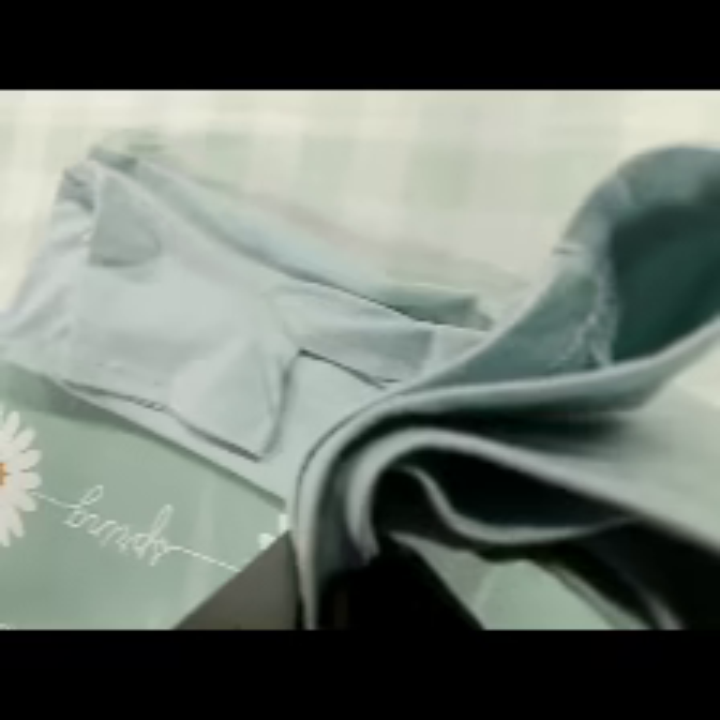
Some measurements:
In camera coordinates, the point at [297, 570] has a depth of 16.3cm.
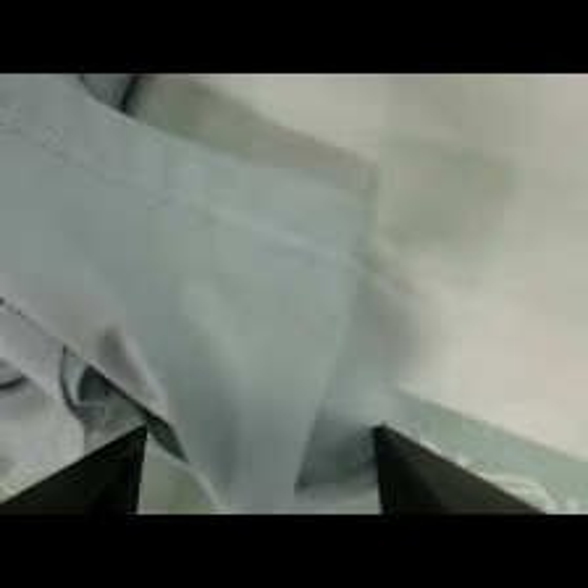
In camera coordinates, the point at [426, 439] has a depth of 21.9cm.
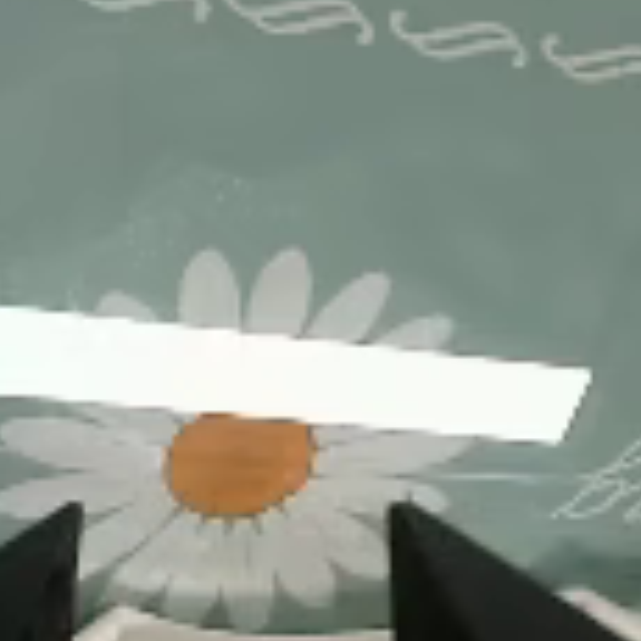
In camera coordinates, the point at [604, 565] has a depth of 41.8cm.
